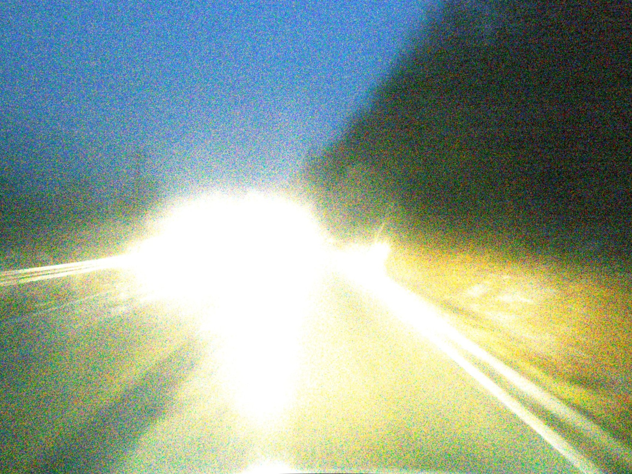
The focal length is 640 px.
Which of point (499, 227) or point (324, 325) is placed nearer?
point (324, 325)

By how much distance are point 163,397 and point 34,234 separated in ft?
234

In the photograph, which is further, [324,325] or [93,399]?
[324,325]

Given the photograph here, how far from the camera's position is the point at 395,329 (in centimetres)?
1034

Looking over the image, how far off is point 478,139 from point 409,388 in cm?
1944

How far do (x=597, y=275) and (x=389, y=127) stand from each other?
2759cm

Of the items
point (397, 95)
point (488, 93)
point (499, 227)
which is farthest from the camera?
point (397, 95)

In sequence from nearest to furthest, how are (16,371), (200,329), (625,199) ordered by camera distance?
(16,371) < (200,329) < (625,199)

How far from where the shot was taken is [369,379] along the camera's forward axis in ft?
22.1

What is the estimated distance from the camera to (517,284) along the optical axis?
509 inches

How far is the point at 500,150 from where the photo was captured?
2492 cm

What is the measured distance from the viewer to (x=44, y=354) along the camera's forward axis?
26.2ft

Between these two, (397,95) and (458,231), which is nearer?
(458,231)

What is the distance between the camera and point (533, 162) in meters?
19.2

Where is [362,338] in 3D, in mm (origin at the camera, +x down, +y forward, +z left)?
(1454, 9576, -696)

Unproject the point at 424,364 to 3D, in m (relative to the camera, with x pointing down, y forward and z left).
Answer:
(1.44, 7.56, -1.28)

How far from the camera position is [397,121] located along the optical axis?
38.8 metres

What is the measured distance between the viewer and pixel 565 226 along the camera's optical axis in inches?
602

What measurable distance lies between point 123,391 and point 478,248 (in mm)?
14236

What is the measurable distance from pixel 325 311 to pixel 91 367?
5800 mm

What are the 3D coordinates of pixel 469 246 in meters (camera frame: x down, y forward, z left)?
(0.28, 19.74, -4.77)

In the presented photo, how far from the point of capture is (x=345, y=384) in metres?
6.57

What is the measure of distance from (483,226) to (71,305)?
43.2ft
